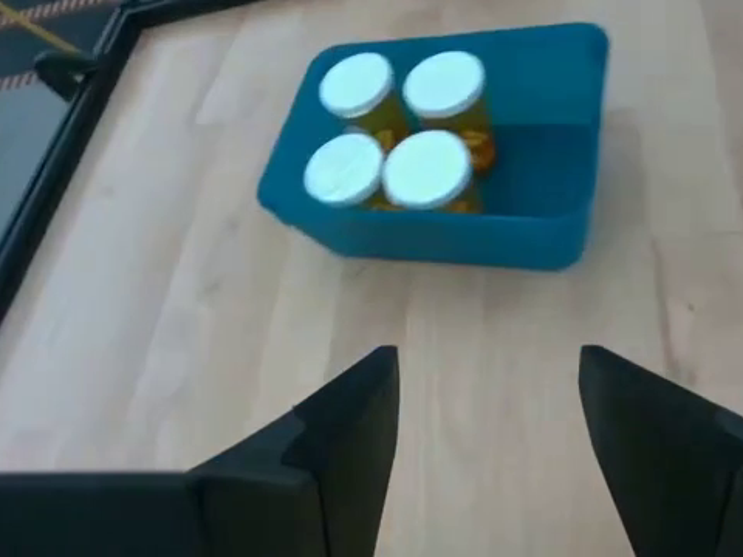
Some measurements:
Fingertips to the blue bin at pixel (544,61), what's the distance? 9.2 inches
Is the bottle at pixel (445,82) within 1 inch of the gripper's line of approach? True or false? false
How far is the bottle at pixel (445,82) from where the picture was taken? 10.8 inches
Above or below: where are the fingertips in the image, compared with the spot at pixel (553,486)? above
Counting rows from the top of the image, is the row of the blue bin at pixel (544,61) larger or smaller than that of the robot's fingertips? smaller
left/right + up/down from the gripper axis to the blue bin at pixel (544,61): 1.8 inches to the right / 3.0 inches up
